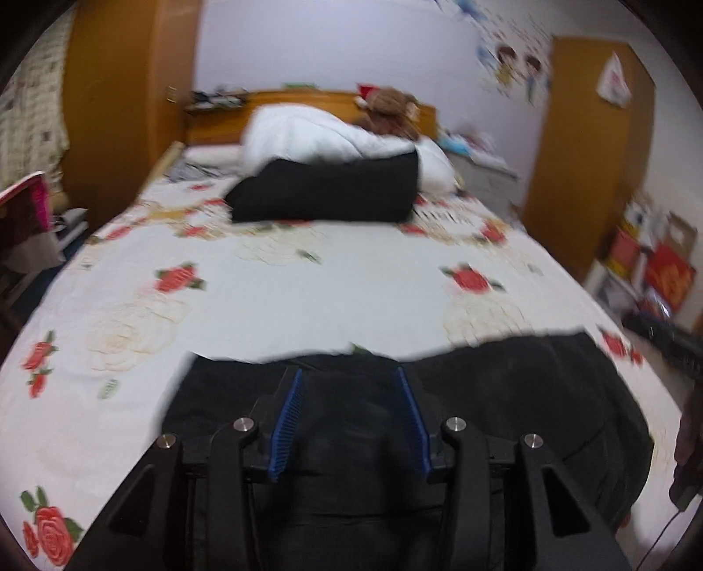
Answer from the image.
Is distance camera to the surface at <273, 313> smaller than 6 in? No
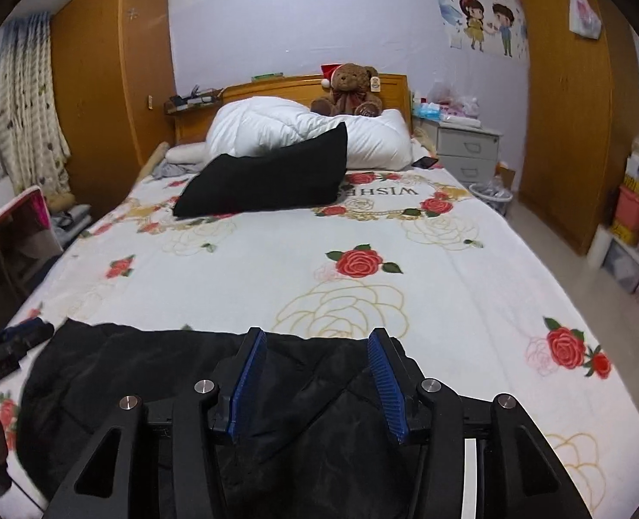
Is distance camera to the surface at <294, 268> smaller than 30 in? Yes
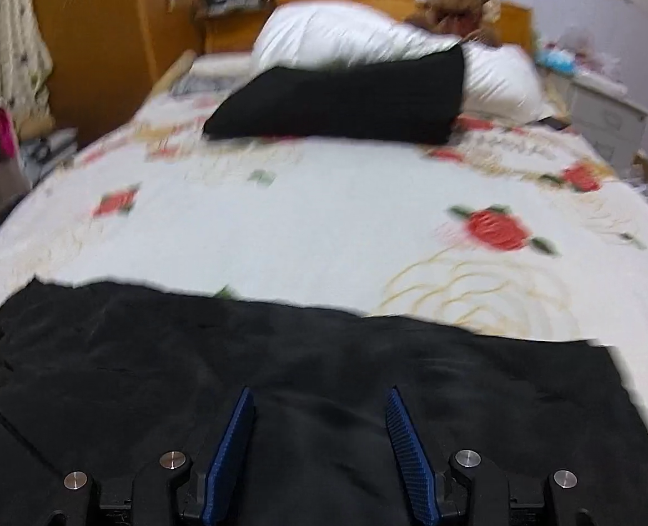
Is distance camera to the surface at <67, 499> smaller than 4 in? Yes
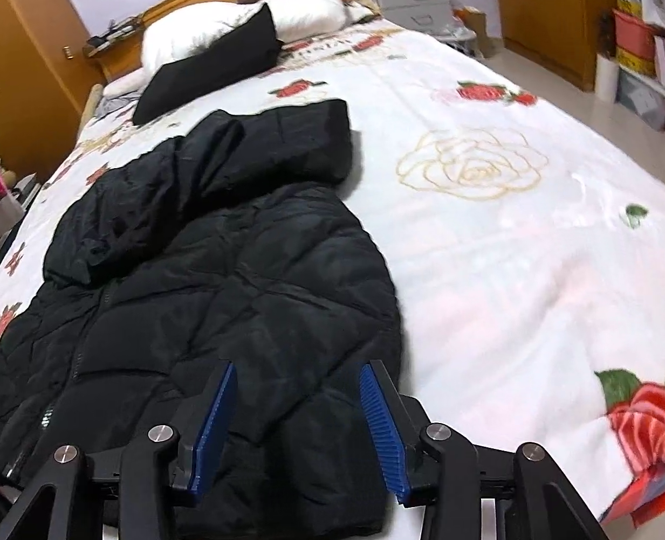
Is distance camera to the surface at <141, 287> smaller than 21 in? Yes
